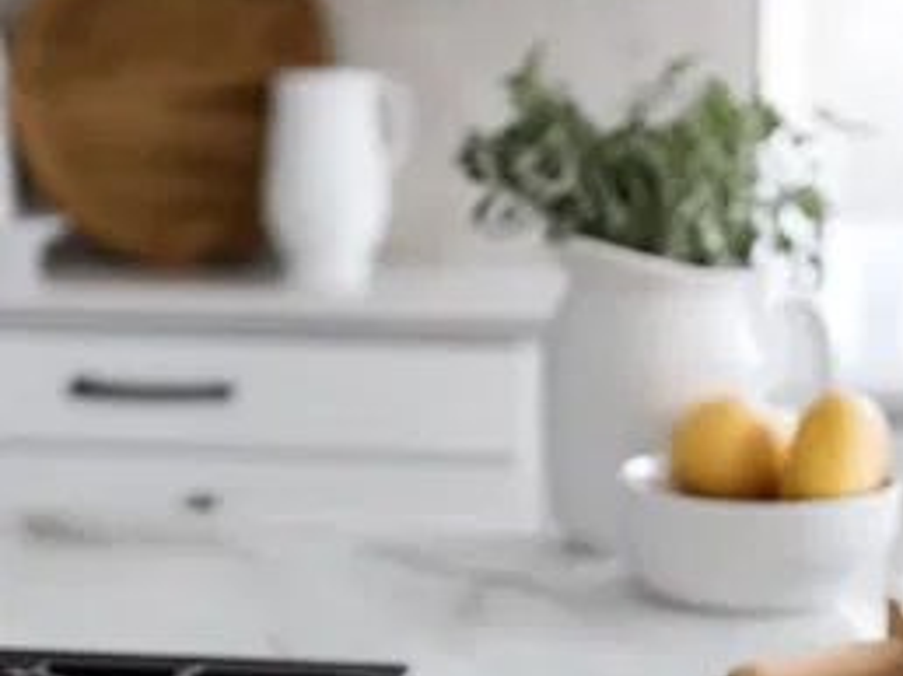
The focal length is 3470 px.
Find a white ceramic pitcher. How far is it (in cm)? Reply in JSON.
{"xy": [652, 366], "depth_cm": 205.4}
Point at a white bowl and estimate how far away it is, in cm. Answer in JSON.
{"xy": [754, 544], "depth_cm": 194.6}
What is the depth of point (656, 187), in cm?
204.6
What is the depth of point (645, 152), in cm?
202.7
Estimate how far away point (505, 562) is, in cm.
210.0
